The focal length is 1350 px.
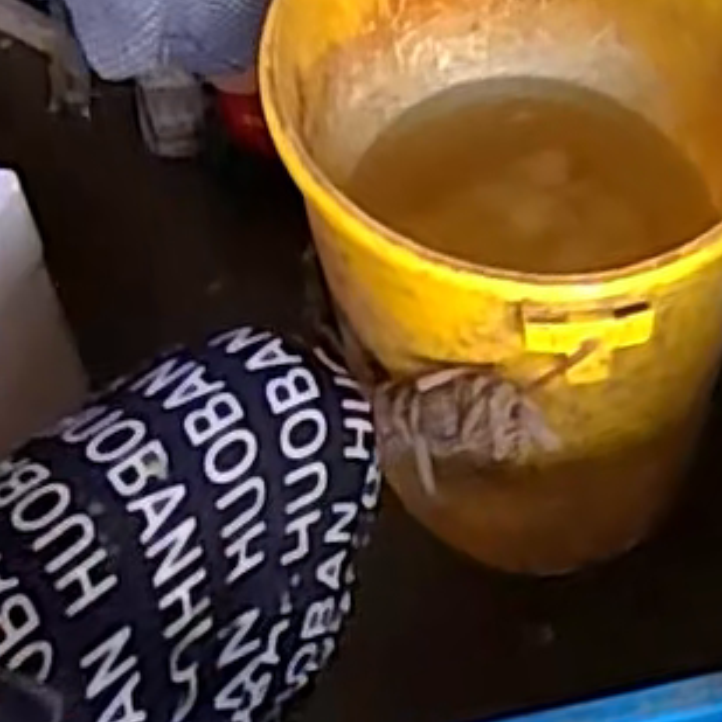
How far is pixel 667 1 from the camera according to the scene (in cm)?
85.0

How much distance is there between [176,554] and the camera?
52.9 cm

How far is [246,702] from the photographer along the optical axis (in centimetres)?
53.8

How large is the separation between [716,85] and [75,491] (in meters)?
0.520

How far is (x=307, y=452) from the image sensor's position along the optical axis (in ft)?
1.847

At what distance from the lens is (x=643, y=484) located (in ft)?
2.760

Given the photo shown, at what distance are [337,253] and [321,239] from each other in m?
0.013

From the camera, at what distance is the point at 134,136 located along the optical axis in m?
1.188

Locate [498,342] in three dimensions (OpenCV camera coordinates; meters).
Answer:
(0.071, -0.010, 0.697)

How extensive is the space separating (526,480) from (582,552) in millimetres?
98

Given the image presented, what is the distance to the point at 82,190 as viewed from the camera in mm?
1182

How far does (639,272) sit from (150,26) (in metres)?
0.406

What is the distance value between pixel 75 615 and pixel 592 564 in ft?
1.551

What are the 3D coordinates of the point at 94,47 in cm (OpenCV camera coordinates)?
(-17.8, -21.0, 91.9)

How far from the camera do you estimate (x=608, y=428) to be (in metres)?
0.767

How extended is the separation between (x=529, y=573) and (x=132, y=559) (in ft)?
1.462

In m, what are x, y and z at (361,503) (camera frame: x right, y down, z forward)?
(0.001, 0.059, 0.590)

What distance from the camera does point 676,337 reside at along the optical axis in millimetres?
713
